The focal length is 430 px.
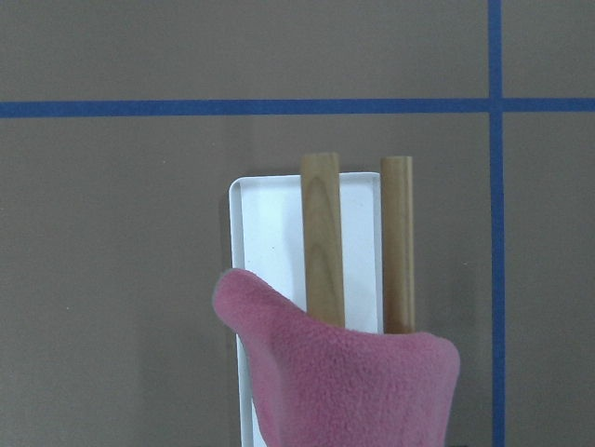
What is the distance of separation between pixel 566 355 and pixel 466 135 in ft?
0.61

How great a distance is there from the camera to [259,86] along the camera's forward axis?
0.947ft

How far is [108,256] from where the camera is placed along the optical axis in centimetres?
28.1

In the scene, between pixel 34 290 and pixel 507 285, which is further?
pixel 507 285

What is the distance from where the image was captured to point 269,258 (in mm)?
293

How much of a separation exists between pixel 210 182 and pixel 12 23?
15.5 cm

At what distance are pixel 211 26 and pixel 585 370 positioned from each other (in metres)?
0.37

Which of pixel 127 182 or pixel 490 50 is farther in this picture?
pixel 490 50

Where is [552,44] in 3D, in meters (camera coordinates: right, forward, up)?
(0.187, 0.316, 0.133)

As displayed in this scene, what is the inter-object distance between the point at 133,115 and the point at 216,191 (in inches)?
2.79

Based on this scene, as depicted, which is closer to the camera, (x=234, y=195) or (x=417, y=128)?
(x=234, y=195)

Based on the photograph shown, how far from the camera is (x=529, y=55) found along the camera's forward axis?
0.31 m

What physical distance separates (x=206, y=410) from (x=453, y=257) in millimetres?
203

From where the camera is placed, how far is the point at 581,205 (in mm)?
325

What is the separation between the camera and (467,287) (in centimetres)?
31.5

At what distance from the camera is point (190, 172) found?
0.28 m

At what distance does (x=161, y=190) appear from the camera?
28.3cm

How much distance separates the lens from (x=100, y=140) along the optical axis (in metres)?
0.28

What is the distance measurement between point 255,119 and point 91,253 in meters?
0.14

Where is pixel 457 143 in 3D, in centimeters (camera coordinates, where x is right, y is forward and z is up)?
(11.4, 30.9, 5.9)

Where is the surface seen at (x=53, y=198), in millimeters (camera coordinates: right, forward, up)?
(-155, 274, 17)
